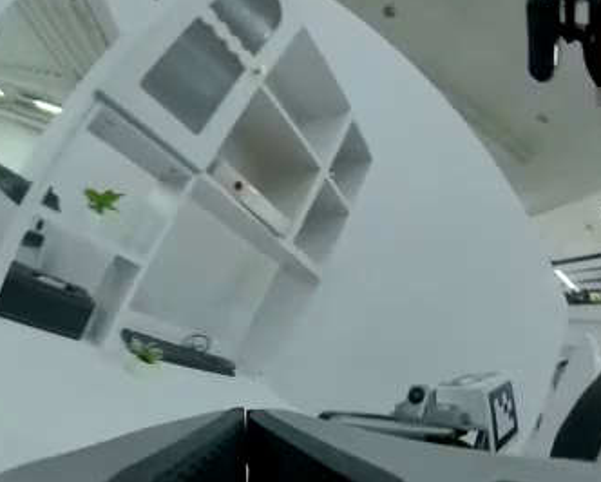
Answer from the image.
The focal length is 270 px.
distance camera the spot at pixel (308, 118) 1198 mm
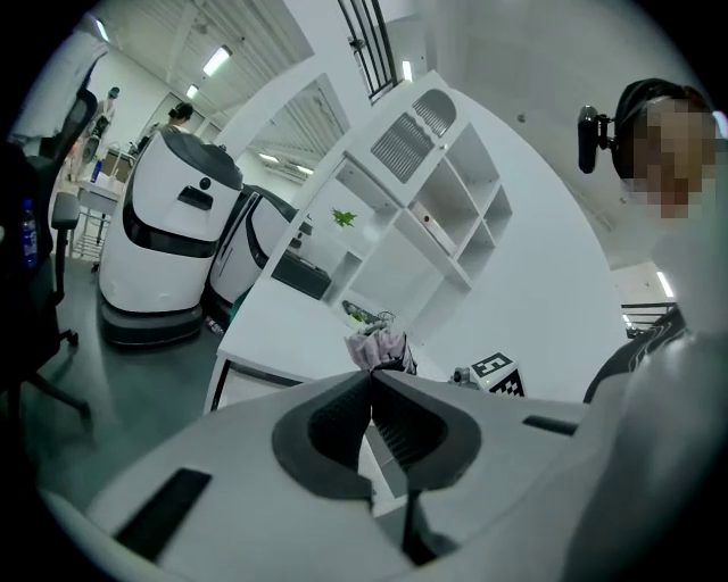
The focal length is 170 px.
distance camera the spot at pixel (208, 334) 925 mm
